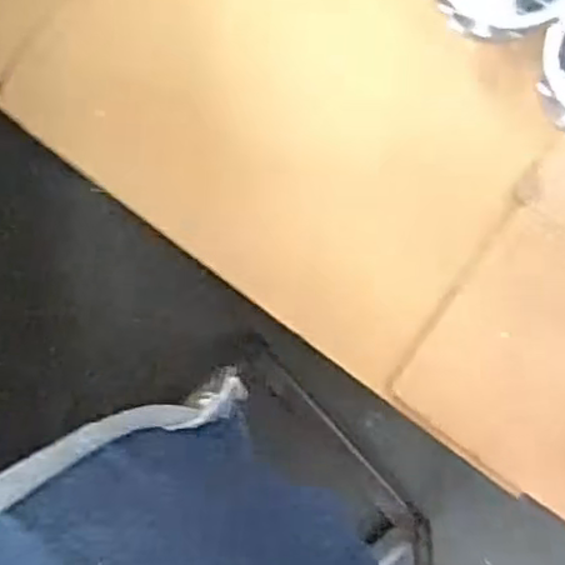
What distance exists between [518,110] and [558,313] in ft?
0.561

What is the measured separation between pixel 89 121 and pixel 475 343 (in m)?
0.393

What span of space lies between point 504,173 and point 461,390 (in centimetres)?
18.8

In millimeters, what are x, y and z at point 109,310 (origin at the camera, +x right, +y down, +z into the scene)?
(-187, 27, 834)

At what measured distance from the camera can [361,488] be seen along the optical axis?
2.646ft

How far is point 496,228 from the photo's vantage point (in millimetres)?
634

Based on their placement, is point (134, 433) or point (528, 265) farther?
point (528, 265)

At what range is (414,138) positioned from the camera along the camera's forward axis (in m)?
0.649

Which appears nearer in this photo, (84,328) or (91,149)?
(91,149)

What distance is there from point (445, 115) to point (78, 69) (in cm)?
33.4

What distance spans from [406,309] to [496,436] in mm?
129

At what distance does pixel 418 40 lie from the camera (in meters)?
0.627

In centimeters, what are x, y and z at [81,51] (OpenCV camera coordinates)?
(-18.4, -21.1, 67.2)

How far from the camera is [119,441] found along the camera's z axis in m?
0.420

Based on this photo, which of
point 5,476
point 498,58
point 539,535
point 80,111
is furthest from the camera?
point 539,535

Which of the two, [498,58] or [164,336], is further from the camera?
[164,336]

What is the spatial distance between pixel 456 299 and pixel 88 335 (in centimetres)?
40.1

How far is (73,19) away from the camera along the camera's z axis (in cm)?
66.8

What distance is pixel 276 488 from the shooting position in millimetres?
449

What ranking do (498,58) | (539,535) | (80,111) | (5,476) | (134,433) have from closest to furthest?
(5,476)
(134,433)
(498,58)
(80,111)
(539,535)

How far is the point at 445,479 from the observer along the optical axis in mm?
820

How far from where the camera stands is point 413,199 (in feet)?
2.160

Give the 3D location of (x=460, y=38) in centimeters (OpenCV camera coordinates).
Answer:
(15.1, -20.7, 61.7)
